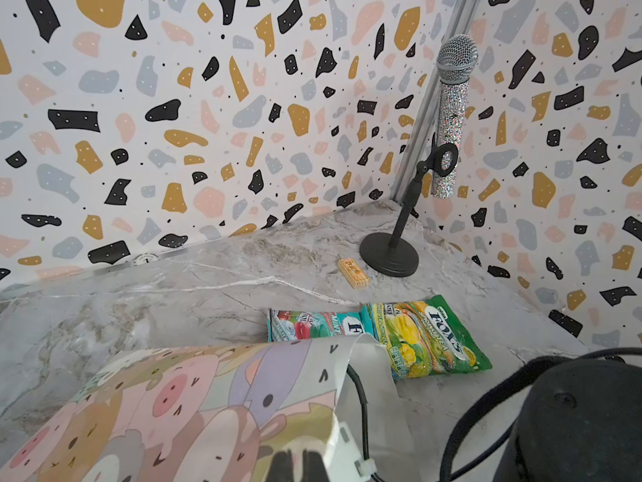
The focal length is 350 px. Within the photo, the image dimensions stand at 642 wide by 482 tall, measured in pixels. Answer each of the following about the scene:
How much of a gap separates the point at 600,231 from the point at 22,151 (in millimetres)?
873

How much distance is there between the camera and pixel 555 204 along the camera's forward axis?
685 mm

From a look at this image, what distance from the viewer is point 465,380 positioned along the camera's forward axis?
50.3 cm

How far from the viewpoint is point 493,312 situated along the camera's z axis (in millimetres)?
630

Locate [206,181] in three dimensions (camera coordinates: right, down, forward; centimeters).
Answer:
(-19.3, -8.9, 58.7)

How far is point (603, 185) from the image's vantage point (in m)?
0.630

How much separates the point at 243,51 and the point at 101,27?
7.08 inches

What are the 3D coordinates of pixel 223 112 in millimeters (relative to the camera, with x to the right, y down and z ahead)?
(-150, -179, 548)

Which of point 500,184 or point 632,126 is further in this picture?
point 500,184

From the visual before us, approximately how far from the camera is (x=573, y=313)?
2.255ft

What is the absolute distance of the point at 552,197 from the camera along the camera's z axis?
68.7 cm

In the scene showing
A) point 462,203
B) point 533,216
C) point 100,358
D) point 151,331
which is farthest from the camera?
point 462,203

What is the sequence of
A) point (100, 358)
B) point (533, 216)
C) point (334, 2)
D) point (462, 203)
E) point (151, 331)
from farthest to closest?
point (462, 203) → point (533, 216) → point (334, 2) → point (151, 331) → point (100, 358)

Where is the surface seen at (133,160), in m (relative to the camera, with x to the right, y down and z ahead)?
(-0.267, -0.103, 0.499)

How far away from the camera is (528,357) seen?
56.2 cm

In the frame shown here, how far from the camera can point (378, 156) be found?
822 mm

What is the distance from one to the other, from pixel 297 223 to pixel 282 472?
652 millimetres

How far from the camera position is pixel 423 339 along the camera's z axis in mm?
499

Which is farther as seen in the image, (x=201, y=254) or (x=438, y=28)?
(x=438, y=28)

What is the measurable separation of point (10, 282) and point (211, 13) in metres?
0.438

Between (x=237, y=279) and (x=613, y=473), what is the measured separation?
51.2 cm

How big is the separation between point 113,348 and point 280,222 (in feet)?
1.313

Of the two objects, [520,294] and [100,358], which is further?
[520,294]
